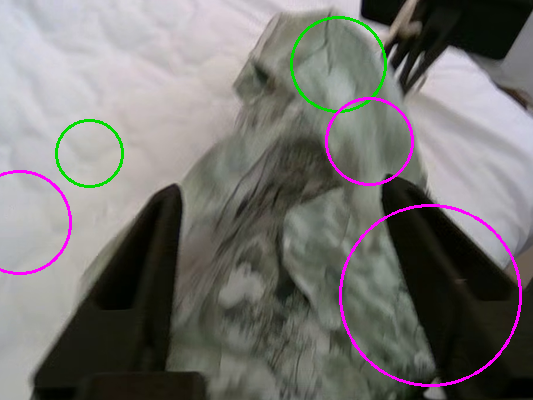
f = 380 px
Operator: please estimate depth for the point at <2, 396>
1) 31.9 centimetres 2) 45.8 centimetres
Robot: 1
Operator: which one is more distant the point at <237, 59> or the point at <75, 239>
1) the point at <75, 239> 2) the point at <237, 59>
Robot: 2
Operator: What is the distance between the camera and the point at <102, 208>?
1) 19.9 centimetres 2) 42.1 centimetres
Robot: 2
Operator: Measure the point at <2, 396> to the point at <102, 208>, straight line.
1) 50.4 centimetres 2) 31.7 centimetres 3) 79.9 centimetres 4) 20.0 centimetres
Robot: 4
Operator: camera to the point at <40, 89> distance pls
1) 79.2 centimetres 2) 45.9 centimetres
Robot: 2
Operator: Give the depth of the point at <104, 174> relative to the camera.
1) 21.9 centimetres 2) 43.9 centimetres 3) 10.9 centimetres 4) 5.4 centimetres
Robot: 2
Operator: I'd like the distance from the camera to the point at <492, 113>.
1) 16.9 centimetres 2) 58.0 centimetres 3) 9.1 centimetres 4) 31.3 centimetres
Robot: 2
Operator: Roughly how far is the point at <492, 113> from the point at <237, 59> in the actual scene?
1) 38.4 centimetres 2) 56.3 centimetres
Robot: 1
